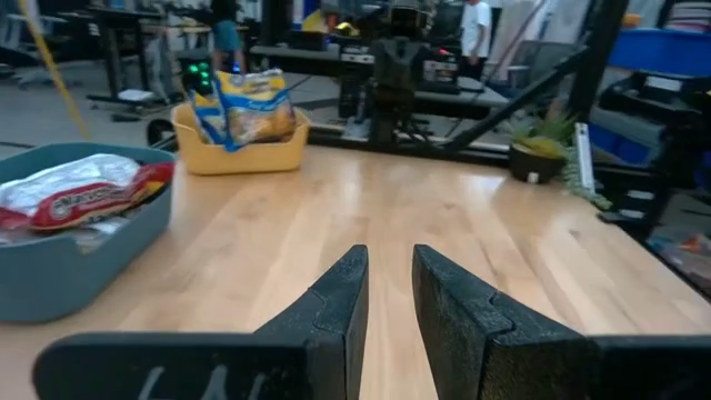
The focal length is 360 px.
nearer the camera? the point at (290, 182) or the point at (400, 128)
Answer:
the point at (290, 182)
I'm trying to figure out if the point at (398, 321) or the point at (150, 72) is closer to the camera. Which?
Answer:
the point at (398, 321)
I'm trying to figure out how much farther back the point at (136, 123) is than the point at (299, 45). Any idea (cm)?
Answer:
approximately 235.8 centimeters
